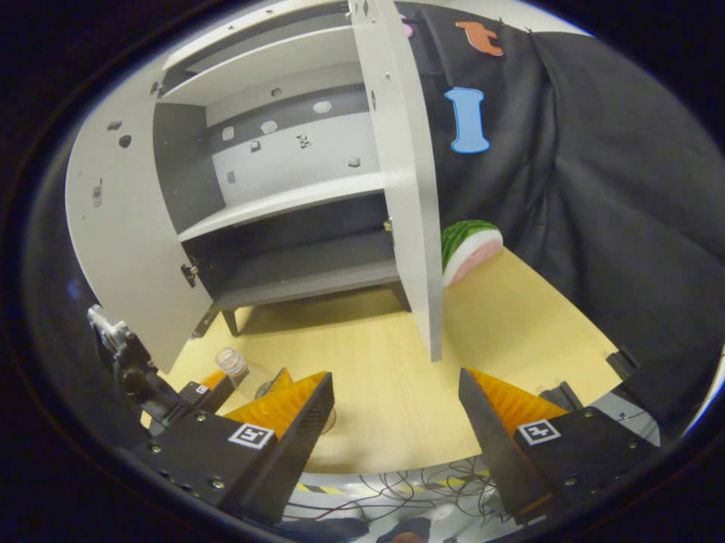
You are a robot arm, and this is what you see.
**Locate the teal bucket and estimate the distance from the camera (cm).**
Not in view.

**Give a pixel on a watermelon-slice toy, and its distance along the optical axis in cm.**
(470, 245), 55cm

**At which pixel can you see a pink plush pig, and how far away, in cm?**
Not in this picture.

